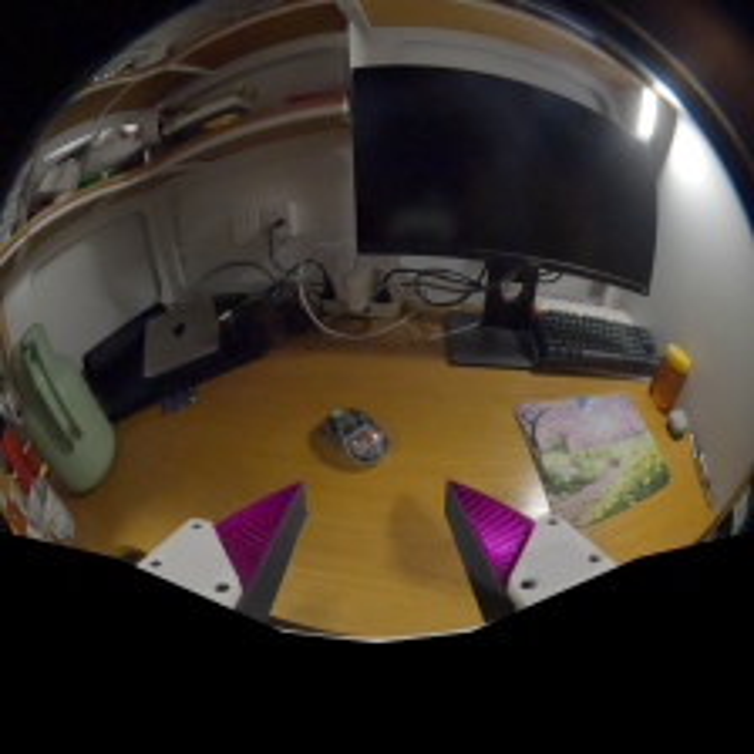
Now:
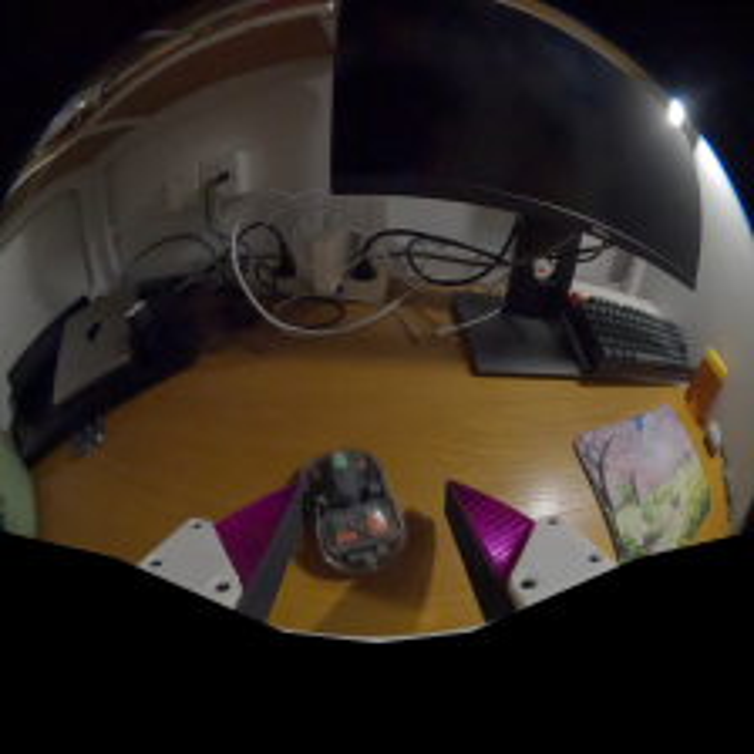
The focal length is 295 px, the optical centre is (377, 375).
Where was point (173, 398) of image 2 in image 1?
[252, 375]
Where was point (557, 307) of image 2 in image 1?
[524, 320]
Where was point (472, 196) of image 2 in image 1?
[439, 253]
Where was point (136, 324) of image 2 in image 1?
[226, 326]
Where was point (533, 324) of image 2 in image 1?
[503, 333]
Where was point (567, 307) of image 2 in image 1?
[530, 319]
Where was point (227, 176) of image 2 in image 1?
[282, 222]
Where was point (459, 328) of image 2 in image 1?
[447, 335]
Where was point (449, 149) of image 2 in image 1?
[424, 224]
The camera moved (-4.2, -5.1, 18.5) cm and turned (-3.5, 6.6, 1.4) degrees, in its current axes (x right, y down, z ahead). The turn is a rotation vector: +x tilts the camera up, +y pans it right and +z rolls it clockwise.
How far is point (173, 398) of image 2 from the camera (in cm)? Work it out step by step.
In image 1: (252, 375)
Lens distortion: too large to triangulate
Depth by eye ≈ 27.7 cm
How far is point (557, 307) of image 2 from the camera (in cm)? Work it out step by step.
In image 1: (524, 320)
Lens distortion: too large to triangulate
Depth by eye ≈ 37.9 cm
